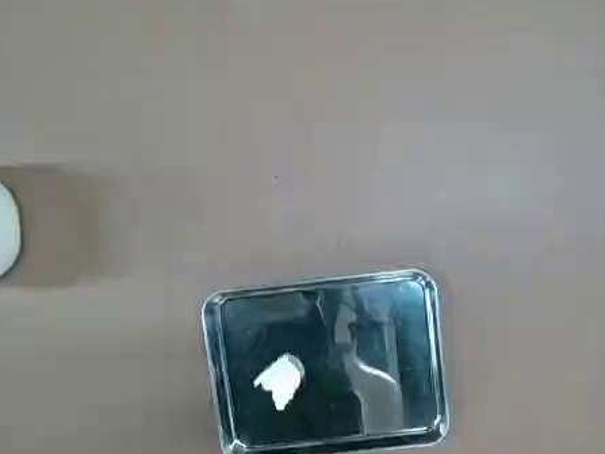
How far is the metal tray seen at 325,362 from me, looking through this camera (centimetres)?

60.2 cm

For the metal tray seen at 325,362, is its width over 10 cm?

yes

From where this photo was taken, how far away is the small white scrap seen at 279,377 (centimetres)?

60.4 cm

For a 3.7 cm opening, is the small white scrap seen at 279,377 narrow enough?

no

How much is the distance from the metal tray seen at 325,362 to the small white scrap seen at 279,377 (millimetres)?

56 mm

